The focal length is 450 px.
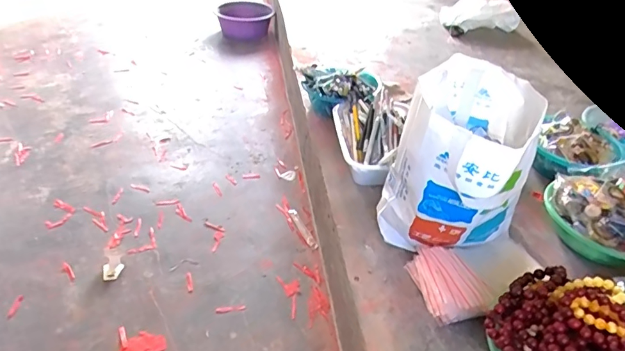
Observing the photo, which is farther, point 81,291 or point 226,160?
point 226,160

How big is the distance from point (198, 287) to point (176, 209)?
260 millimetres

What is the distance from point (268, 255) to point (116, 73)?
1.19 metres

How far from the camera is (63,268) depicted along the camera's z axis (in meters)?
1.02

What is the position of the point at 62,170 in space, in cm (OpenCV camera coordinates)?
(-73.0, -1.6, 131.7)

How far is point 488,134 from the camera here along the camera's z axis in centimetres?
85.6

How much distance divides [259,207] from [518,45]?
4.036 feet

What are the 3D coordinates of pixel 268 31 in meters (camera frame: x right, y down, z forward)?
(-0.200, -0.657, 2.051)

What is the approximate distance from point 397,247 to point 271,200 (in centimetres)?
47.4

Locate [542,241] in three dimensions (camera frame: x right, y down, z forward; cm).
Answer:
(46.4, 13.3, 90.8)

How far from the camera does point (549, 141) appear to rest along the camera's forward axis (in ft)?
3.47

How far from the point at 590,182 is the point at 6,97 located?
6.284ft

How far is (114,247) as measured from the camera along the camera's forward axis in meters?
1.06

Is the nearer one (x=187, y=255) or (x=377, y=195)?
(x=377, y=195)

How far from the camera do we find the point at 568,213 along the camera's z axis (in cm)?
84.8

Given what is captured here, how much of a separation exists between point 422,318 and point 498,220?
228 millimetres

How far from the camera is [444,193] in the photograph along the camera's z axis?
28.52 inches

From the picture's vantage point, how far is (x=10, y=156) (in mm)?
1377

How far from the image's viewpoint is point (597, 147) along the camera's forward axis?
3.462ft

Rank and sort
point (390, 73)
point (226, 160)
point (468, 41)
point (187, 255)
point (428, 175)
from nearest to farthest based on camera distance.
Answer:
point (428, 175), point (187, 255), point (226, 160), point (390, 73), point (468, 41)

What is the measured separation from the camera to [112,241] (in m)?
1.09

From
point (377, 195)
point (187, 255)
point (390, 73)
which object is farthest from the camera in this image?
point (390, 73)
